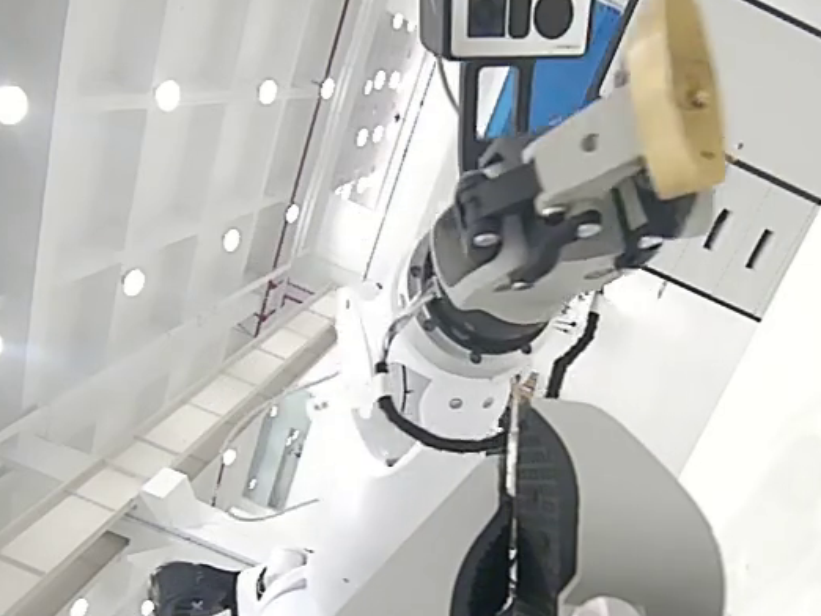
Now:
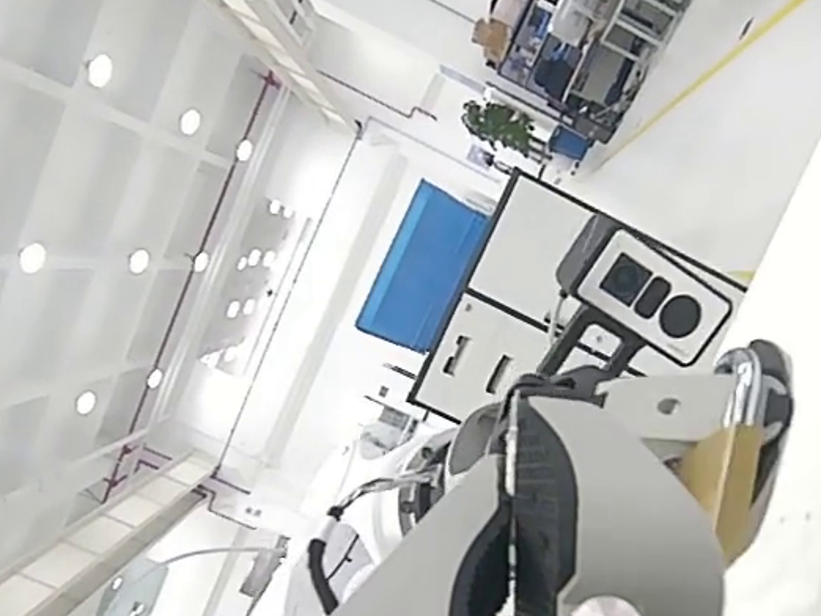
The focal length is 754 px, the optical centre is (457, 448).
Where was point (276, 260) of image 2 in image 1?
[401, 81]
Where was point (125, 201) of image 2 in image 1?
[249, 27]
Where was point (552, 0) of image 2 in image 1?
out of view
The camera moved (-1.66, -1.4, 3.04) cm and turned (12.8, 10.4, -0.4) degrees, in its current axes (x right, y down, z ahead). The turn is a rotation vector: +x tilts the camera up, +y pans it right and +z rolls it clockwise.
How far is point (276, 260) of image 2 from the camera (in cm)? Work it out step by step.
In image 1: (401, 81)
Lens distortion: small
Corrected for the turn = (401, 81) rotated by (-12.8, -10.4, 0.4) degrees = (271, 264)
Parallax in x = 271 - 276 = -5 px, too small to triangulate
Estimated depth ≈ 617.9 cm
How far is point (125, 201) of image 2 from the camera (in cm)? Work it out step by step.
In image 1: (249, 27)
Lens distortion: too large to triangulate
Estimated depth ≈ 504.6 cm
